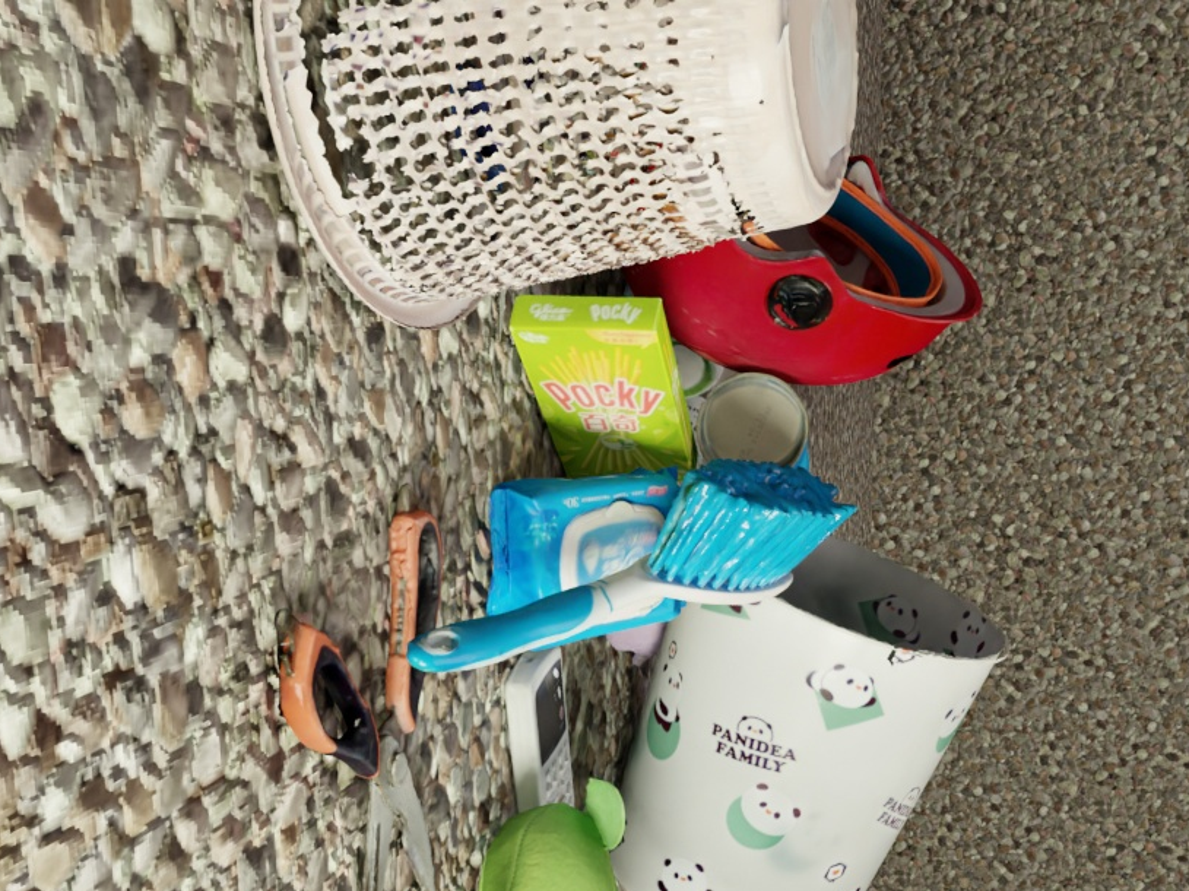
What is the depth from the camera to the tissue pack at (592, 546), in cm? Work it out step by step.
Opposite edges: (485, 604), (681, 606)
Actual span across the view ≈ 11.2 cm
Apparent span = √((681 − 485)² + (606 − 604)²) = 196 px
Focal length ≈ 1340 px
Distance = focal length × actual span ÷ apparent span = 1340 × 11.2 ÷ 196 = 76.6 cm
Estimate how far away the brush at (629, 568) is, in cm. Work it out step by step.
Opposite edges: (411, 641), (820, 545)
Actual span across the view ≈ 22.2 cm
Apparent span = √((820 − 411)² + (641 − 545)²) = 420 px
Distance = focal length × actual span ÷ apparent span = 1340 × 22.2 ÷ 420 = 70.8 cm
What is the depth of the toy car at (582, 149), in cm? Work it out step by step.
Opposite edges: (582, 91), (574, 208)
Actual span across the view ≈ 7.1 cm
Apparent span = √((582 − 574)² + (208 − 91)²) = 117 px
Distance = focal length × actual span ÷ apparent span = 1340 × 7.1 ÷ 117 = 81.3 cm
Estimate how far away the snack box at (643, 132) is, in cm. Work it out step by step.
Opposite edges: (640, 59), (635, 201)
Actual span across the view ≈ 10.2 cm
Apparent span = √((640 − 635)² + (201 − 59)²) = 142 px
Distance = focal length × actual span ÷ apparent span = 1340 × 10.2 ÷ 142 = 96.3 cm
